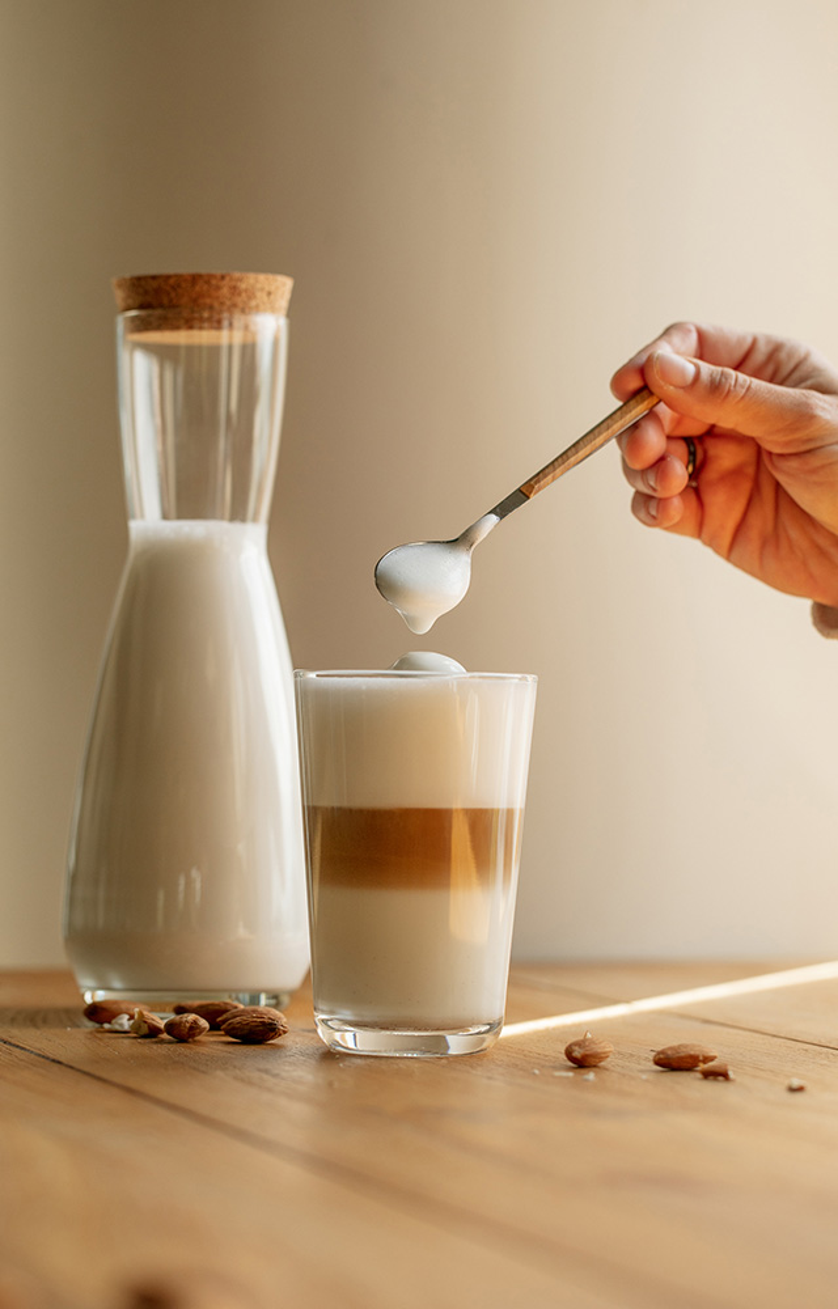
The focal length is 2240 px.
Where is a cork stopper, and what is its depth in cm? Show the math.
Pixel: (203, 296)
Opposite edges: (115, 296), (290, 295)
Apparent size = √((290 - 115)² + (296 - 295)²) = 175 px
Real size ≈ 6.7 cm
Distance = focal length × real size / apparent size = 2240 × 6.7 / 175 = 85.8 cm
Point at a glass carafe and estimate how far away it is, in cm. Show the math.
Pixel: (191, 672)
Opposite edges: (186, 996), (207, 279)
Apparent size = √((207 - 186)² + (996 - 279)²) = 717 px
Real size ≈ 27.4 cm
Distance = focal length × real size / apparent size = 2240 × 27.4 / 717 = 85.6 cm
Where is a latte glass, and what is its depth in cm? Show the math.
Pixel: (413, 854)
Opposite edges: (407, 1053), (418, 673)
Apparent size = √((418 - 407)² + (1053 - 673)²) = 380 px
Real size ≈ 12.6 cm
Distance = focal length × real size / apparent size = 2240 × 12.6 / 380 = 74.3 cm
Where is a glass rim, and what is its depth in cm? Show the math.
Pixel: (411, 676)
Opposite edges: (293, 673), (537, 678)
Apparent size = √((537 - 293)² + (678 - 673)²) = 244 px
Real size ≈ 8.1 cm
Distance = focal length × real size / apparent size = 2240 × 8.1 / 244 = 74.4 cm
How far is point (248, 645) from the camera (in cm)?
86.1
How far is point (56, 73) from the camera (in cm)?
104.6
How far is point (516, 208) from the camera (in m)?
1.09
